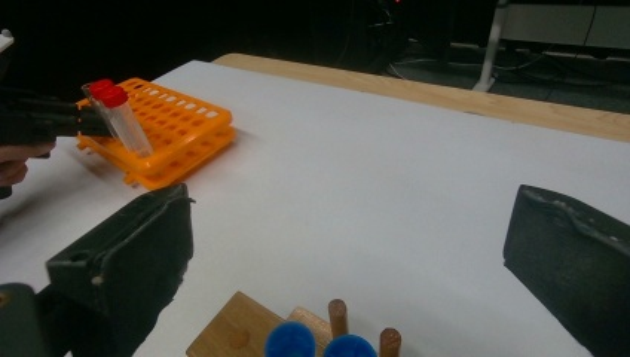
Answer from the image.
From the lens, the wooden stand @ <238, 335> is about 0.14 meters away.
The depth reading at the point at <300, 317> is 0.22 meters.
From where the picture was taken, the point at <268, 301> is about 0.25 meters away.
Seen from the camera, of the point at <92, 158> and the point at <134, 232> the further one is the point at <92, 158>.
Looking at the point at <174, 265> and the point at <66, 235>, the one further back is the point at <66, 235>.
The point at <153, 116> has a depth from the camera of 0.40 meters.
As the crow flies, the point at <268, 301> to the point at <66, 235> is 0.23 meters.
